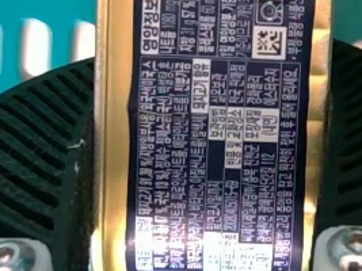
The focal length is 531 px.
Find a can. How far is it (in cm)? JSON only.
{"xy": [231, 80], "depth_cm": 10.8}
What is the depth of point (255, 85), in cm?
10.9
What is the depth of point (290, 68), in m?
0.11
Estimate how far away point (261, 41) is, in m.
0.11
